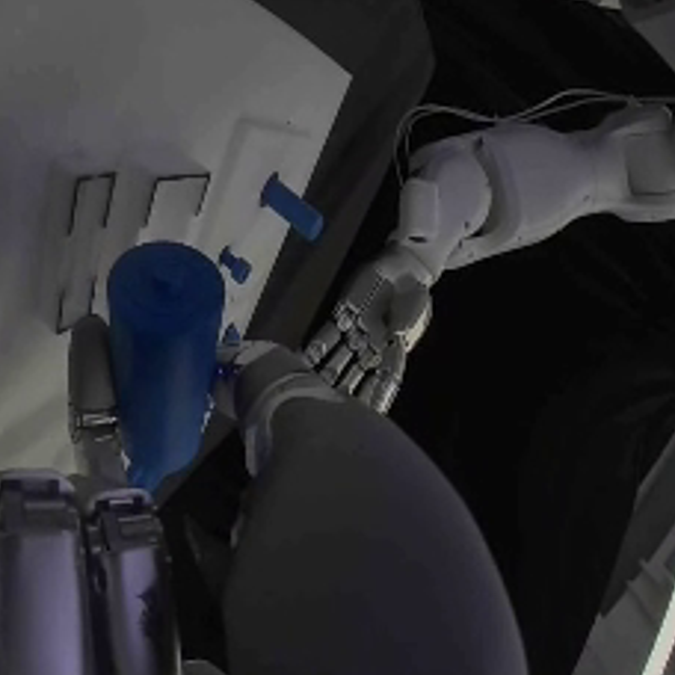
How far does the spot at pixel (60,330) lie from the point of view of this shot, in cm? about 13.2 cm
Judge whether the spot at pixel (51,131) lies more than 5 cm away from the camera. yes
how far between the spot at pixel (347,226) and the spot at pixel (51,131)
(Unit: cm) about 57.3 cm
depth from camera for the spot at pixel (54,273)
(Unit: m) about 0.121 m
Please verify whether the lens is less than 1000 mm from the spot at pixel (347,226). yes
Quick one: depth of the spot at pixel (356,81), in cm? about 35.5 cm
